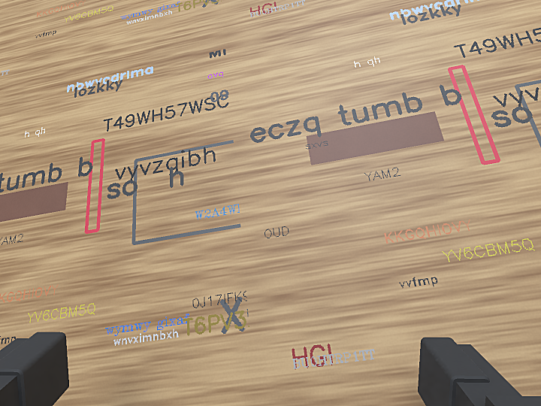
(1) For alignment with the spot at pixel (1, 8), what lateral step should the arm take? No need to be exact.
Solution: Should be 18 centimetres left.
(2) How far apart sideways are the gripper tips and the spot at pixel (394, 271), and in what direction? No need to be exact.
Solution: I'd say 6 centimetres right.
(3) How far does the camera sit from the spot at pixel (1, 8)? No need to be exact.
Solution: Roughly 28 centimetres.
